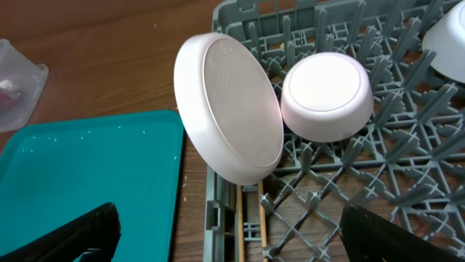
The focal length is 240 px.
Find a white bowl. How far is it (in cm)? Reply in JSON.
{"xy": [327, 97], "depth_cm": 27.1}
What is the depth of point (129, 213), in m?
0.375
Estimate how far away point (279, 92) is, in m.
0.384
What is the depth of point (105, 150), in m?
0.444
